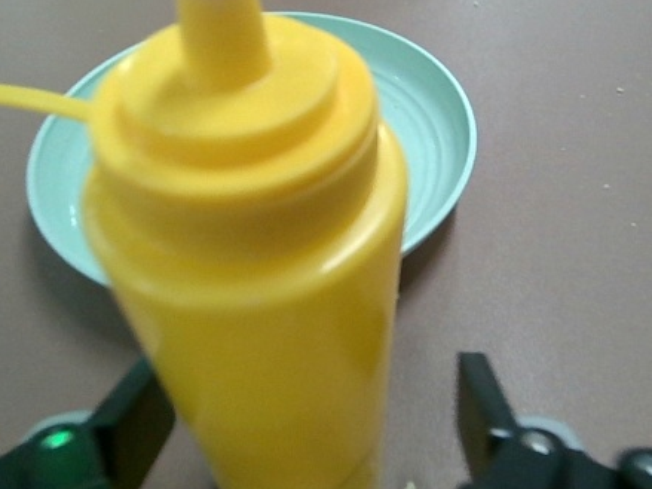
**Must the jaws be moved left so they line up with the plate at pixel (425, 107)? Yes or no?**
no

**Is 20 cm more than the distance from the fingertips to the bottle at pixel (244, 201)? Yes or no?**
yes

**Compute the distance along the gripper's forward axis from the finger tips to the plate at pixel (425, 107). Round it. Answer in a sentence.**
The approach-axis offset between the TCP and the plate at pixel (425, 107) is 14 cm.

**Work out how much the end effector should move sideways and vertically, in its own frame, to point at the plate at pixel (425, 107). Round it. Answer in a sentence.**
The alignment correction needed for the plate at pixel (425, 107) in the tool frame is 5 cm to the right and 7 cm up.

